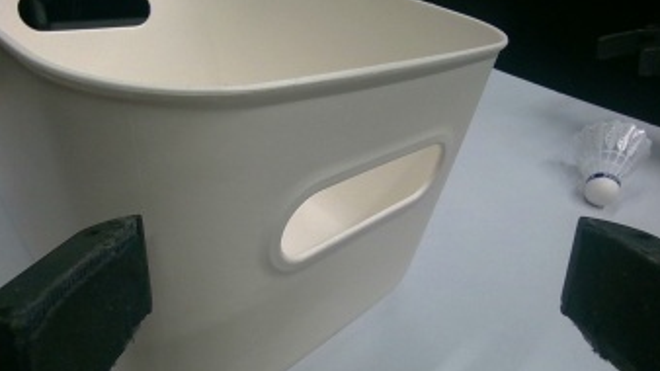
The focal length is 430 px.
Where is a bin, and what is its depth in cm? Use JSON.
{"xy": [227, 164], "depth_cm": 9.7}
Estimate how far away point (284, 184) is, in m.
0.112
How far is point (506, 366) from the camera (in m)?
0.223
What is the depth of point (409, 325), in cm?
23.8
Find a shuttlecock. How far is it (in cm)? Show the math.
Position in the image: (614, 159)
Endpoints: (578, 141), (627, 173)
Span in the image = sqrt((627 - 578)^2 + (173 - 141)^2) = 59 px
Physical span ≈ 5.1 cm
Depth = focal length * physical span / span in the image = 430 * 5.1 / 59 = 37.2 cm
